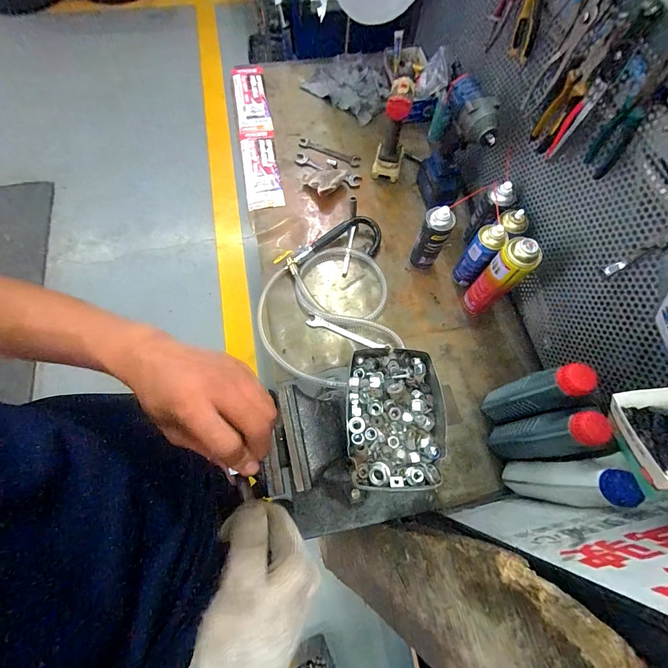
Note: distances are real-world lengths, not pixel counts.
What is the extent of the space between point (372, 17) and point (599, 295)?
1070mm

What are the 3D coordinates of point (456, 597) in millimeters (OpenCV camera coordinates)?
(154, 332, 424)

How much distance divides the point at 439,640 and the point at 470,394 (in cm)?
42.9

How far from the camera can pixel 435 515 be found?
2.155 ft

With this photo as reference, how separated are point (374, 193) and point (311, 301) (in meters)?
0.387

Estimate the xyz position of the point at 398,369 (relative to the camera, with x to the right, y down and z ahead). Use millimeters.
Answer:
(97, 53, 504)

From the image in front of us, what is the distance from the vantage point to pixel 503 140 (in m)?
0.717

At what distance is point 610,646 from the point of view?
25.0 centimetres

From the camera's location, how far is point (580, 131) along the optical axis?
568 mm

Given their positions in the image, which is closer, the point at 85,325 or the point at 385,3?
the point at 85,325

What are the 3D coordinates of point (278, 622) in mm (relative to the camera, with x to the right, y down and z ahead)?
(-37, 196, 228)

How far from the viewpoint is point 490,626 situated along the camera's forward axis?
0.367 metres

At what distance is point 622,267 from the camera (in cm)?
54.3

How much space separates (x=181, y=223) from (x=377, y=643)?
2097 millimetres

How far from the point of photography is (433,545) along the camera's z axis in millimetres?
473

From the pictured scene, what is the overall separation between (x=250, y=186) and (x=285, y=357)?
0.508 metres

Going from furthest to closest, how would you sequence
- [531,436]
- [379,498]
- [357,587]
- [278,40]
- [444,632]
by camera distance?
1. [278,40]
2. [357,587]
3. [379,498]
4. [531,436]
5. [444,632]

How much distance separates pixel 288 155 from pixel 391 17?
0.540 metres

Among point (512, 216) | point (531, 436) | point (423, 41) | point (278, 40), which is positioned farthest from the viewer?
point (278, 40)

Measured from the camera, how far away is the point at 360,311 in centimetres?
81.0

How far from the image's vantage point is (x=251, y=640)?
0.713 ft

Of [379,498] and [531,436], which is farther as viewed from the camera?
[379,498]

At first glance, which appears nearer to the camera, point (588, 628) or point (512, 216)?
point (588, 628)
